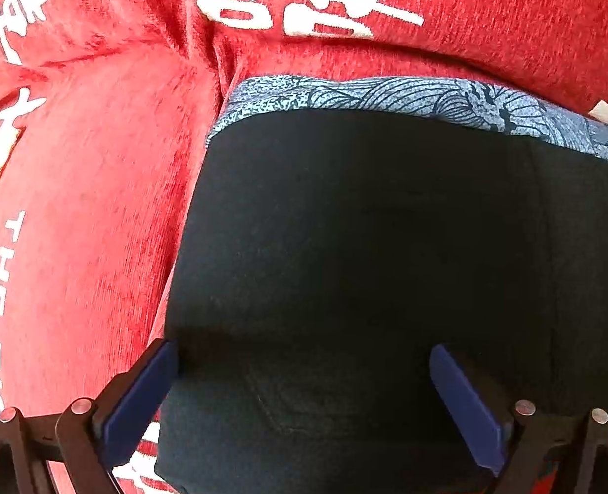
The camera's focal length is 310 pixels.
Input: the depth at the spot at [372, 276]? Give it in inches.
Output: 4.5 inches
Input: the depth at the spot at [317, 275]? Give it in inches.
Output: 4.6 inches
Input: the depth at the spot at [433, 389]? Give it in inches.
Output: 4.0 inches
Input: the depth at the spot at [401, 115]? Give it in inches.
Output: 4.9 inches
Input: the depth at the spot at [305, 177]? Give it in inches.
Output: 4.9 inches
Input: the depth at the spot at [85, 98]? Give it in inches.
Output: 9.4 inches
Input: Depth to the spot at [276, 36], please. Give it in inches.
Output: 8.1 inches
